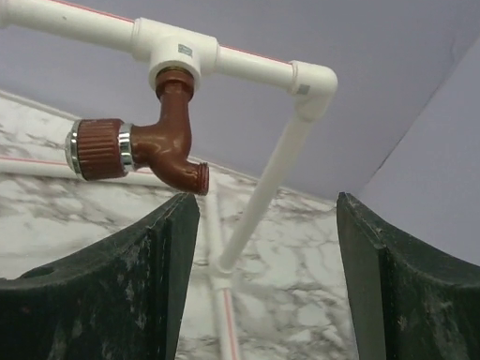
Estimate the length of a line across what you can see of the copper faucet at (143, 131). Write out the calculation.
Physical size ≈ 6.7 cm
Opposite edges: (71, 131), (190, 131)
Apparent size = 190 - 71 = 119 px
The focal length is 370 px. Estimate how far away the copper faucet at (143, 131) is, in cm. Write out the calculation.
Depth = focal length · physical size / apparent size = 370 · 6.7 / 119 = 20.8 cm
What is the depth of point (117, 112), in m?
0.72
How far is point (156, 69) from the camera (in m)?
0.26
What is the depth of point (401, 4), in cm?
57.2
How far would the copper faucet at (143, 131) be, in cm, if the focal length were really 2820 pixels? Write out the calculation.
Depth = focal length · physical size / apparent size = 2820 · 6.7 / 119 = 158.8 cm
